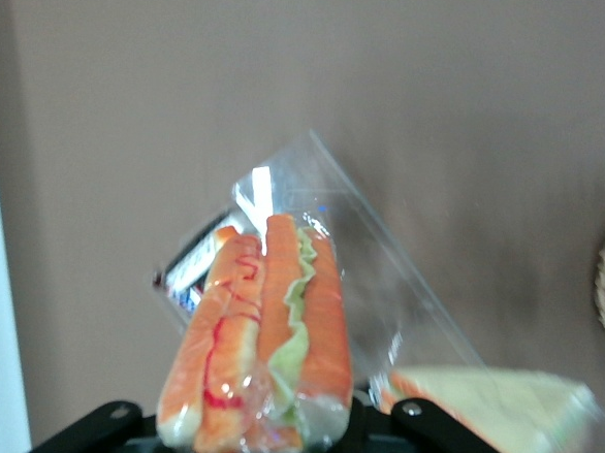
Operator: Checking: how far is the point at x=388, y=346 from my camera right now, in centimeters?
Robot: 44.9 cm
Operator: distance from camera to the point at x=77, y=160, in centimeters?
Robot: 46.9 cm
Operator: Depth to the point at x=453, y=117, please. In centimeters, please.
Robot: 42.5 cm
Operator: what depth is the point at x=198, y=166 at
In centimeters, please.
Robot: 45.6 cm
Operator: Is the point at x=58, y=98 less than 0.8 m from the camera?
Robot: Yes
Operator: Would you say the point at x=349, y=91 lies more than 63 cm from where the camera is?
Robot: No
